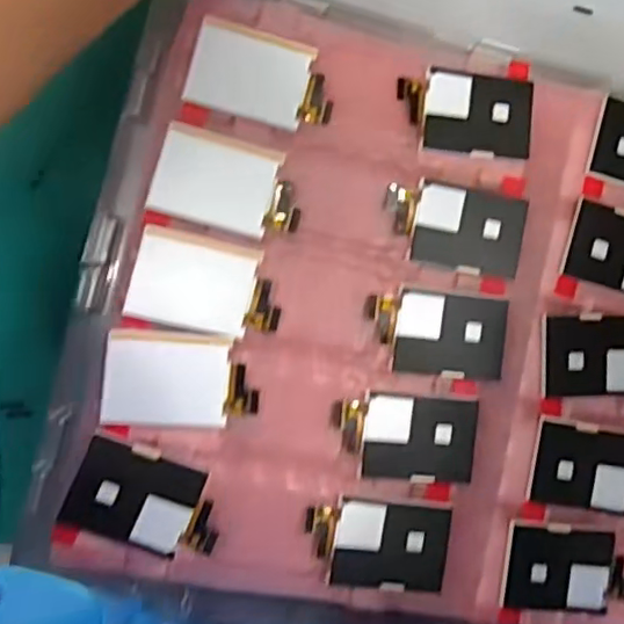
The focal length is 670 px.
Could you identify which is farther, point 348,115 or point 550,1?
point 550,1

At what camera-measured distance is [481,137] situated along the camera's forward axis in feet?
0.89

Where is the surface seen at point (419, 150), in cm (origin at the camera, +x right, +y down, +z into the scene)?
(4.5, -6.8, 27.2)

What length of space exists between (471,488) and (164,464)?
12.6 cm

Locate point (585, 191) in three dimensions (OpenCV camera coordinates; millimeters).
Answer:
(120, -52, 281)

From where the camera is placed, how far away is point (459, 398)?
0.925ft

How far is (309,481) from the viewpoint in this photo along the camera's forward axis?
28.4cm

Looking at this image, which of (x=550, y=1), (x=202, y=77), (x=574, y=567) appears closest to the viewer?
(x=202, y=77)

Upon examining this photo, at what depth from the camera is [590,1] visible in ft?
1.07

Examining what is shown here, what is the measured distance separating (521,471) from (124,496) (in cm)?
16.0

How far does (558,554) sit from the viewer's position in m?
0.29

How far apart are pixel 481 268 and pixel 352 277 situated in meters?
0.06

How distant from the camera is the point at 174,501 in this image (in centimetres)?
27.5

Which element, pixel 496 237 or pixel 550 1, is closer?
pixel 496 237

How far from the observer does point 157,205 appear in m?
0.26

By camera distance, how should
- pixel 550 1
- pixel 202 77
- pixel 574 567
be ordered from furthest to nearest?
1. pixel 550 1
2. pixel 574 567
3. pixel 202 77

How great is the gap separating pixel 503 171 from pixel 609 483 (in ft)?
0.46

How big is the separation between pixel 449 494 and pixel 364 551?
4.1 centimetres

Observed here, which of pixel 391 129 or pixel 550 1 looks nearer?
pixel 391 129

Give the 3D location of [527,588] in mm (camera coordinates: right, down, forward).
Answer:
(91, 113, 290)

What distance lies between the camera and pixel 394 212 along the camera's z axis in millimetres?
275

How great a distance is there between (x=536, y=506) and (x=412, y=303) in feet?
0.34

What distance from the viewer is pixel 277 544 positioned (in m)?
0.28
